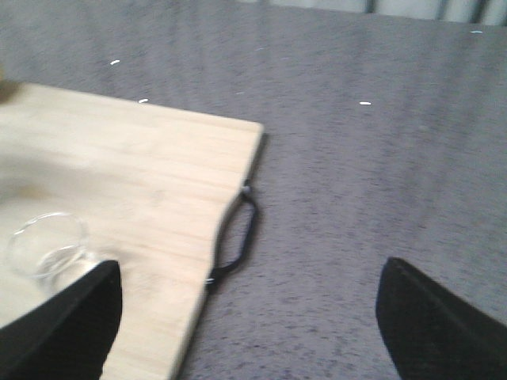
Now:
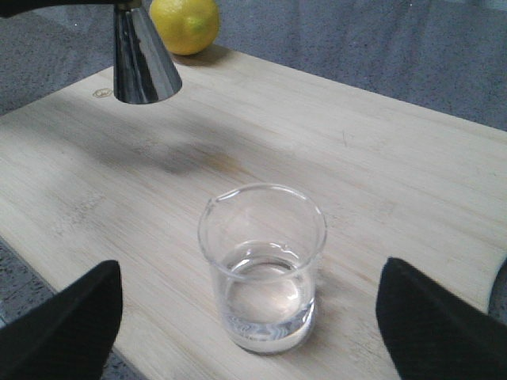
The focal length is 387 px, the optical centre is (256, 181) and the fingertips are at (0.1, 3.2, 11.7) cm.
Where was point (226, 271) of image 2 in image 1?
[44, 274]
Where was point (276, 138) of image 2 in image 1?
[72, 160]
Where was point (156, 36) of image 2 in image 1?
out of view
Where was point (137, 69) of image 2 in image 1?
out of view
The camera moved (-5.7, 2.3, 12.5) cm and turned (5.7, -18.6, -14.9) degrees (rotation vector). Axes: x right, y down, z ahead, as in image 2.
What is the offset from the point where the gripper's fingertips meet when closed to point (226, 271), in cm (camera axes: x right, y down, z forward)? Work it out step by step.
Same point in image 1: (44, 274)
Lens distortion: small
Corrected for the turn = (44, 274) rotated by (-5.7, 18.6, 14.9) degrees = (164, 265)
Shift in x = 164 - 226 = -62 px
Pixels from centre = 164 - 256 = -92 px
Depth = (focal length * move right - pixels from centre * move ahead) / shift = (387 * (-5.7) - (-92) * 12.5) / (-62) = (-2205.9 - (-1150)) / (-62) = -1055.9 / (-62) = 17.0 cm
Right of the camera = (x - centre x) * depth / focal length = (226 - 256) * 17.0 / 387 = -1.3 cm
Down from the camera = (y - centre y) * depth / focal length = (271 - 181) * 17.0 / 387 = 4.0 cm
From the fingertips = (right, down, depth) - fingertips = (-1.3, 4.0, 17.0) - (0.1, 3.2, 11.7) = (-1.4, 0.8, 5.3) cm
Between the fingers? no
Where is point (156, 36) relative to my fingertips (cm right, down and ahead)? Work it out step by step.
Same point in image 1: out of view, so can't triangulate
Depth by eye: about 21.5 cm
Right of the camera = (x - centre x) * depth / focal length = (156 - 256) * 21.5 / 387 = -5.6 cm
Down from the camera = (y - centre y) * depth / focal length = (36 - 181) * 21.5 / 387 = -8.1 cm
From the fingertips = (right, down, depth) - fingertips = (-5.6, -8.1, 21.5) - (0.1, 3.2, 11.7) = (-5.7, -11.3, 9.8) cm
Between the fingers? no
